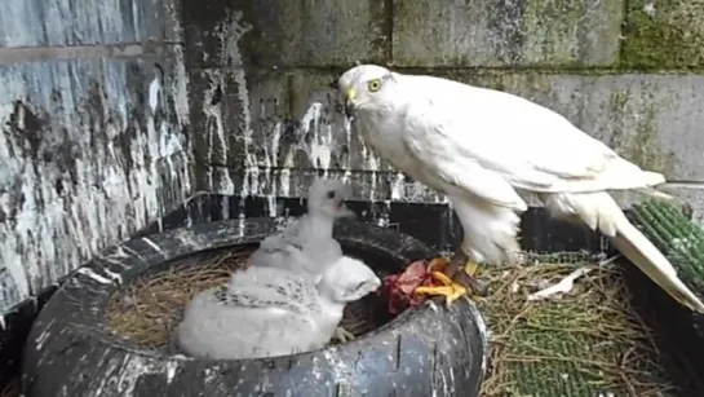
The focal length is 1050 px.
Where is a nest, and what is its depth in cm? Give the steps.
Position in the image: (189, 278)
Edge pixels: (109, 301), (383, 301)
Apparent size = 383 - 109 = 274 px
Physical size: about 37.0 cm
Distance = focal length * physical size / apparent size = 1050 * 37.0 / 274 = 141.8 cm
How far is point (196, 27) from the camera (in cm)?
181.0
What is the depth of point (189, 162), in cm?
186.3
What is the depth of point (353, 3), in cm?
174.2
